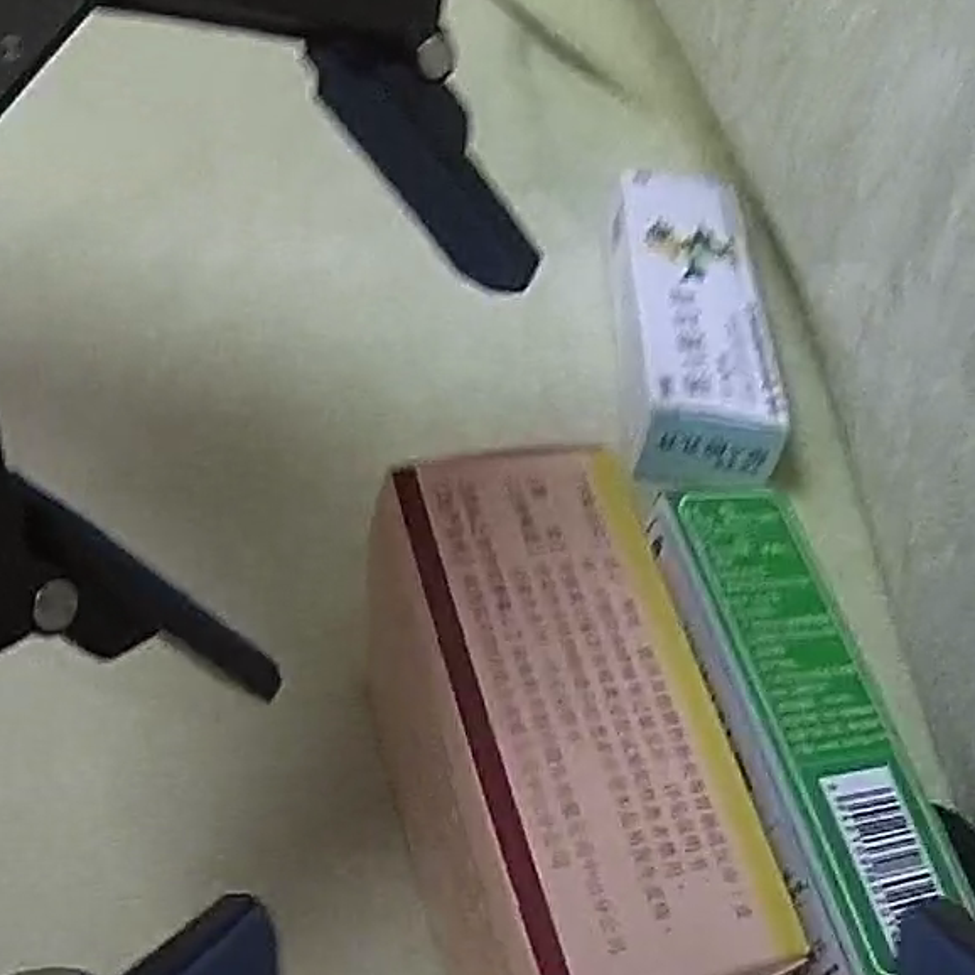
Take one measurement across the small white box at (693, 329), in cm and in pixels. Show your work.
Real span ≈ 4.4 cm
Edges: (617, 340), (766, 320)
Span in pixels = √((766 - 617)² + (340 - 320)²) = 150 px
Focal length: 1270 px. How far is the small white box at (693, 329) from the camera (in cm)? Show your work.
Depth = focal length · real span / span in pixels = 1270 · 4.4 / 150 = 37.3 cm
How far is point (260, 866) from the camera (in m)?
0.261
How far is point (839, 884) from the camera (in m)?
0.220
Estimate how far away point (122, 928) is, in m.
0.246
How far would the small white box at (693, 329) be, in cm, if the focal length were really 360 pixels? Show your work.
Depth = focal length · real span / span in pixels = 360 · 4.4 / 150 = 10.6 cm
